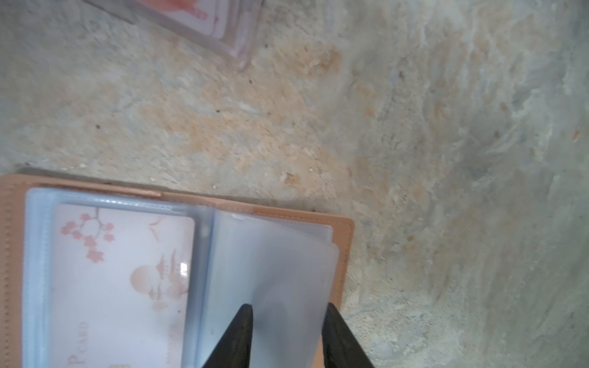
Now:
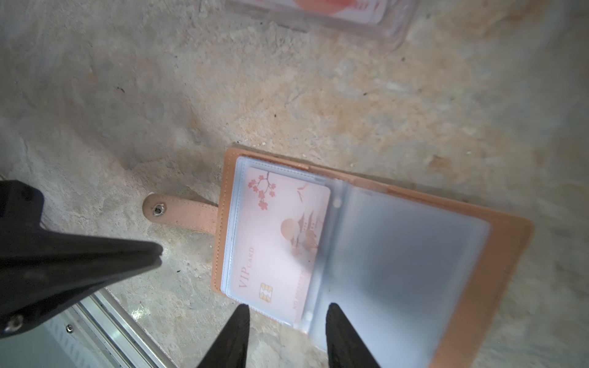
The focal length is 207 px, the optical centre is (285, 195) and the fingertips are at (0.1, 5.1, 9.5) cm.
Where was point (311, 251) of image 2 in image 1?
[181, 298]
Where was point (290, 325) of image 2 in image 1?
out of view
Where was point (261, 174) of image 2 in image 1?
[84, 211]
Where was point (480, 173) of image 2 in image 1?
[320, 186]
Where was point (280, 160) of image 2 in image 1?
[115, 188]
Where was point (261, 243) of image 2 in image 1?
[100, 311]
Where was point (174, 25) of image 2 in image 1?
out of view
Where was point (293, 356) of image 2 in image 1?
out of view
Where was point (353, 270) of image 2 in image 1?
[233, 302]
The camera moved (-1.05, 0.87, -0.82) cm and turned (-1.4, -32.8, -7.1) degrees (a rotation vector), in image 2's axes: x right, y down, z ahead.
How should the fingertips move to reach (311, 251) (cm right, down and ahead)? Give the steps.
In image 1: (181, 298)
Lens distortion: small, but non-square pixels can throw off triangulation
Estimated depth ≈ 12.8 cm
Right of the camera ≈ 1.6 cm
Down from the camera ≈ 3.2 cm
Offset = (right, down, depth) - fingertips = (1.6, 3.2, 12.8) - (0.1, 5.1, 9.5) = (1.5, -1.9, 3.3) cm
Would closing now pinch that exact spot? no
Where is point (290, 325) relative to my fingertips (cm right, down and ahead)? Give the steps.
In image 1: out of view, so can't triangulate
Estimated depth ≈ 14.2 cm
Right of the camera ≈ 0.3 cm
Down from the camera ≈ 8.3 cm
Offset = (right, down, depth) - fingertips = (0.3, 8.3, 14.2) - (0.1, 5.1, 9.5) = (0.2, 3.2, 4.7) cm
Would closing now pinch that exact spot? no
